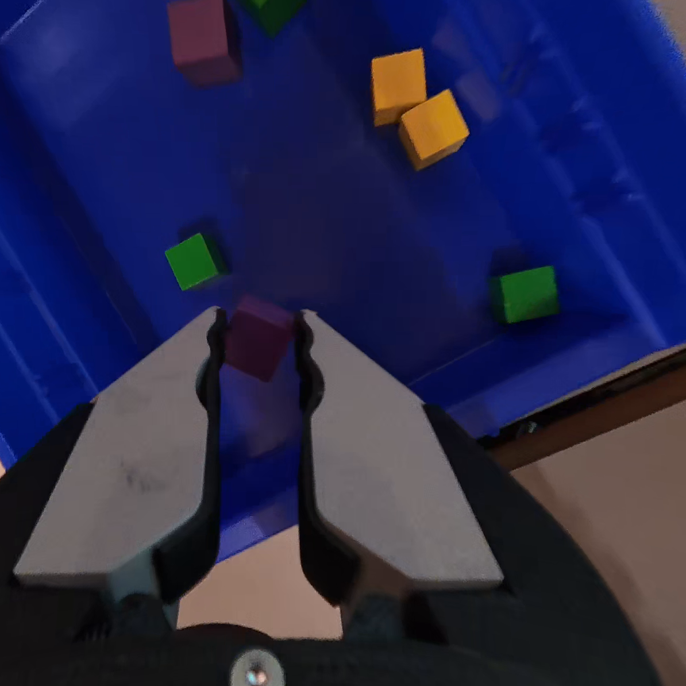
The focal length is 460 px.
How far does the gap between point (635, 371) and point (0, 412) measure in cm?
26.5

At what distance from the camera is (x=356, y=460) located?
0.082 m

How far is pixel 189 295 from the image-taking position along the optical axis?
0.753ft

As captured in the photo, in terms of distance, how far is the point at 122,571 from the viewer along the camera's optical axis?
5.8cm

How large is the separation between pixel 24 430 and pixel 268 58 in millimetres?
193

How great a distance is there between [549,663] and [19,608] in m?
0.066

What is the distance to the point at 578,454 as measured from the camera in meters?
0.234

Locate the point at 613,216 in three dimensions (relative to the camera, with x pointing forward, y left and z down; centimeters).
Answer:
(16.1, -8.1, -3.8)

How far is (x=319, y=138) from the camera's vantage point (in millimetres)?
220

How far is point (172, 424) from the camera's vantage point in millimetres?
84

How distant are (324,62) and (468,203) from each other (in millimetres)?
91

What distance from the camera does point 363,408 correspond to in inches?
3.73

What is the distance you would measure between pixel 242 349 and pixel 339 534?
0.089 metres

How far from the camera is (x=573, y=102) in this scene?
0.149m

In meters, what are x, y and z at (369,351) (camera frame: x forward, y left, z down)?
(0.230, -0.010, 0.004)

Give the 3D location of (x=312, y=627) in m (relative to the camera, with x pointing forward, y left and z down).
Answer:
(0.248, 0.018, 0.155)

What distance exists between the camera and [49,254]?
0.669 ft
